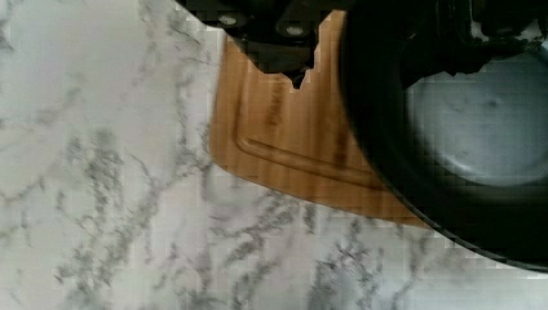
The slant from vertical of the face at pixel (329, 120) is 86 deg.
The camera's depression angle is 76 deg.
